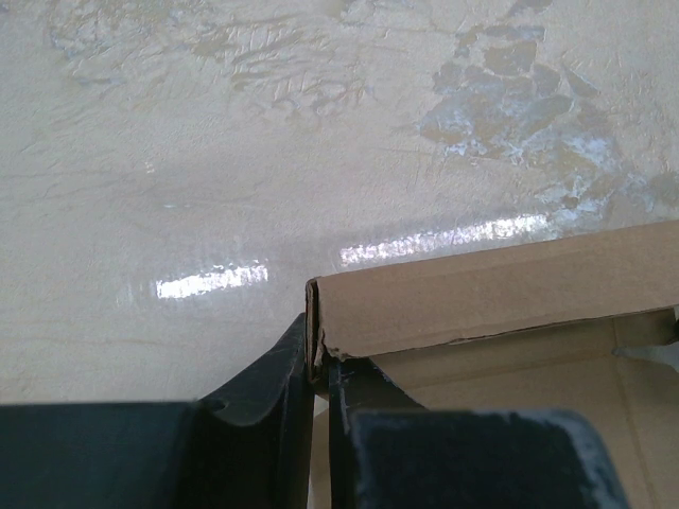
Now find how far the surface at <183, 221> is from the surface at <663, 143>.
9.9in
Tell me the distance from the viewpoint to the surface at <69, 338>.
7.8in
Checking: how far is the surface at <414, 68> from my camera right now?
8.6in
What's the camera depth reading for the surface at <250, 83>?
8.5in
